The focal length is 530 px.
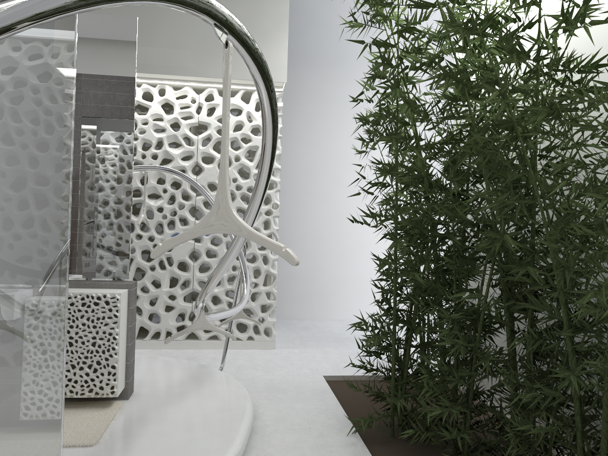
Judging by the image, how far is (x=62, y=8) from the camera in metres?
0.92

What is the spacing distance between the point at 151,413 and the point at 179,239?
8.59ft

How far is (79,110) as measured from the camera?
392 cm

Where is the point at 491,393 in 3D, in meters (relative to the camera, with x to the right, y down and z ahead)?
(1.19, 1.05, 3.34)

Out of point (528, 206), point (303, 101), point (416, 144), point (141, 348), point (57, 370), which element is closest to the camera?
point (57, 370)

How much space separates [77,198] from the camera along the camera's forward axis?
12.8 ft

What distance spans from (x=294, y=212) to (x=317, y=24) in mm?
3152

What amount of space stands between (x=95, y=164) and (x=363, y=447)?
277cm

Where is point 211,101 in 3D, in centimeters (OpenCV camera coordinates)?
(-122, -167, 694)

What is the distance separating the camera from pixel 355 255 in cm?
880

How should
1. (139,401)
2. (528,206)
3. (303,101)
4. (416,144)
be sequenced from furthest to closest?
(303,101) > (139,401) > (416,144) > (528,206)

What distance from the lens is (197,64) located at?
586 cm

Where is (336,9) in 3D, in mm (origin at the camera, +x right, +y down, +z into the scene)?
(550, -3643, 8790)

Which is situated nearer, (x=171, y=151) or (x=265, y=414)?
(x=265, y=414)

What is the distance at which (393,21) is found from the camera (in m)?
8.91

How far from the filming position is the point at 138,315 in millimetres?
6167

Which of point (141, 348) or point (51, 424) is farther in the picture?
point (141, 348)

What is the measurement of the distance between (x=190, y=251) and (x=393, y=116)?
3.57 meters

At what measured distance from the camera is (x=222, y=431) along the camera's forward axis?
10.8ft

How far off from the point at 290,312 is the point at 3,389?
23.1ft

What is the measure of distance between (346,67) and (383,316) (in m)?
5.98

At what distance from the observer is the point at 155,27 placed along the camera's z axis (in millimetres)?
5799
